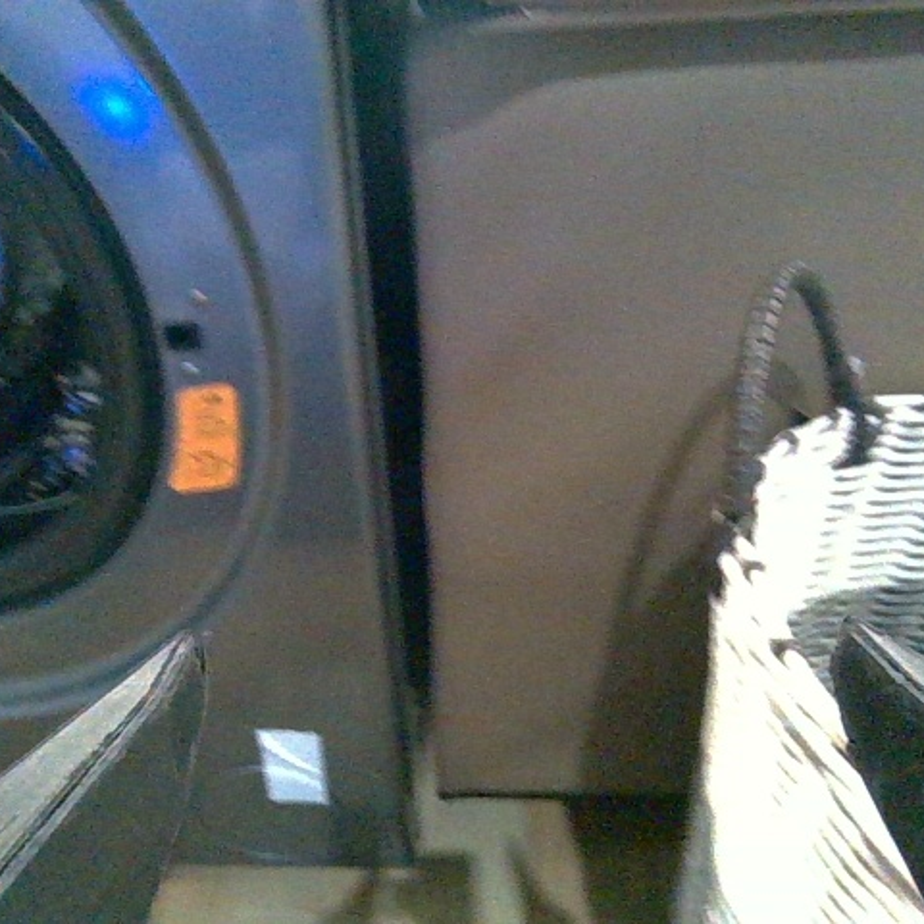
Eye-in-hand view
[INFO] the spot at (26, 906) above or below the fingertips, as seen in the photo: below
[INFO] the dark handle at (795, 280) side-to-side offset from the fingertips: right by 13.3 cm
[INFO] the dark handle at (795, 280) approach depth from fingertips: 22.2 cm
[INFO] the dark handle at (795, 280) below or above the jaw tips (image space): above
